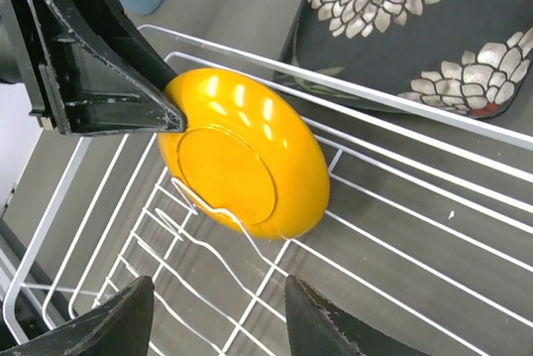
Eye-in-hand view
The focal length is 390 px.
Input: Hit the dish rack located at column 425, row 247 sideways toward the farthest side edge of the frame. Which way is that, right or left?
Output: left
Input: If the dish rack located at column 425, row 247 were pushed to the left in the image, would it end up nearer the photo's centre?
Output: yes
